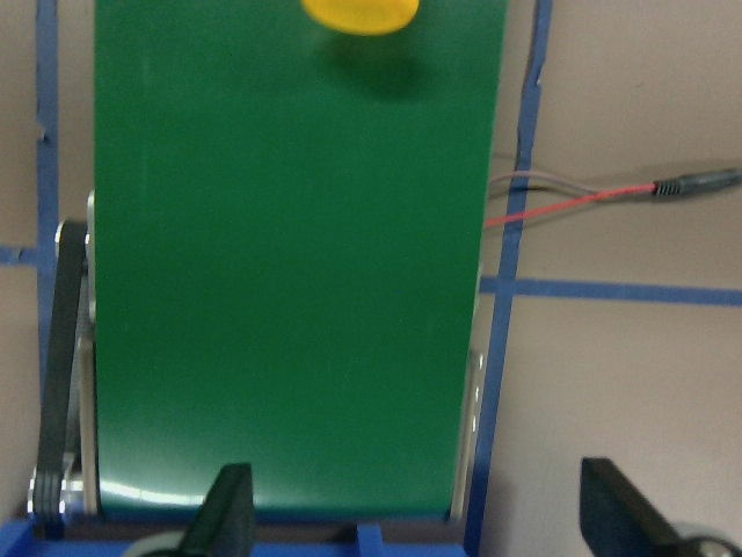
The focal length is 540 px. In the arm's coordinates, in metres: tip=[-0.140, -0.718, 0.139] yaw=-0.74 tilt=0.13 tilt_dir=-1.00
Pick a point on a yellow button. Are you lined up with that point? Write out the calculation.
Yellow button: pixel (362, 23)
Going straight down, the gripper lands at: (383, 396)
Error right in the picture ≈ -0.006 m
Error up in the picture ≈ 0.140 m
Picture right, in the arm's axes = (cos(yaw), sin(yaw)) = (cos(-0.74), sin(-0.74)) = (0.738, -0.674)
Picture up, in the arm's axes = (-sin(yaw), cos(yaw)) = (0.674, 0.738)
Move = error right × picture right + error up × picture up = -0.006 × (0.738, -0.674) + 0.140 × (0.674, 0.738) = (0.090, 0.107) m
New position = tip + move = (-0.140, -0.718) + (0.090, 0.107) = (-0.050, -0.611) m
Distance to move = √(0.090² + 0.107²) = 0.140 m
Lined up (within 0.02 m)? 0.140 ≥ 0.02, so no
